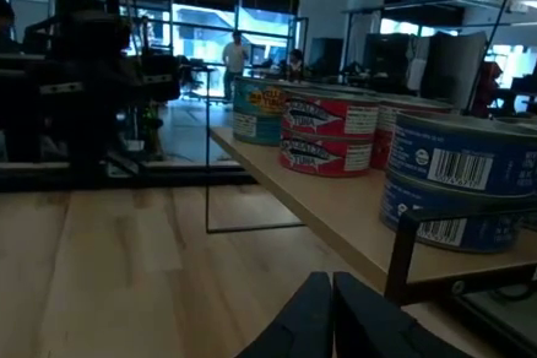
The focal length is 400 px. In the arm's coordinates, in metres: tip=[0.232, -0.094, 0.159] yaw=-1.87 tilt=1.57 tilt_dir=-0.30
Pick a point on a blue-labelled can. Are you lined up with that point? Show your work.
Blue-labelled can: at (475, 156)
Where the gripper would land if it went straight down: below the picture
Gap right in the picture ~ 0.079 m
Gap up in the picture ~ 0.102 m
Picture right, in the arm's axes = (cos(yaw), sin(yaw)) = (cos(-1.87), sin(-1.87)) = (-0.295, -0.956)
Picture up, in the arm's axes = (-sin(yaw), cos(yaw)) = (0.956, -0.295)
Move = gap right * picture right + gap up * picture up = 0.079 * (-0.295, -0.956) + 0.102 * (0.956, -0.295) = (0.074, -0.106) m
Goal = tip + move = (0.232, -0.094) + (0.074, -0.106) = (0.306, -0.200) m
Distance to move = sqrt(0.074**2 + (-0.106)**2) = 0.129 m
Lined up (within 0.02 m)? 0.129 >= 0.02, so no
